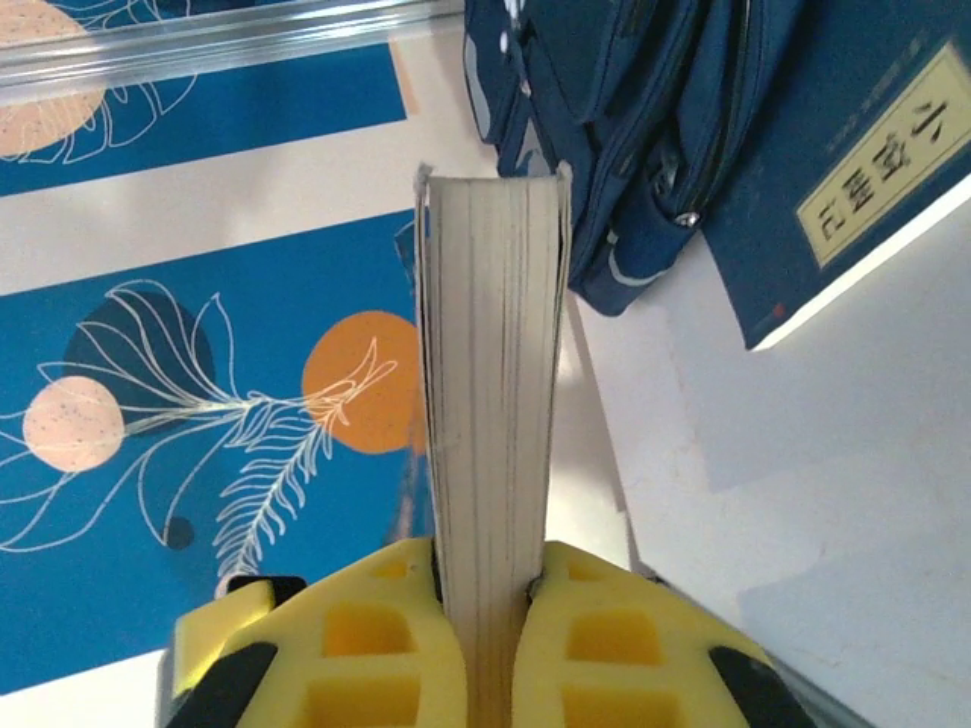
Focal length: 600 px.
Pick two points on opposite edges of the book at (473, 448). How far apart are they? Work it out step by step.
Real span ≈ 1.5 cm
Edge pixels: (428, 448), (549, 448)
Span in pixels = 549 − 428 = 121 px
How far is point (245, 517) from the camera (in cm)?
65.0
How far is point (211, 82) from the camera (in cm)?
68.1
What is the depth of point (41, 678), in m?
0.61
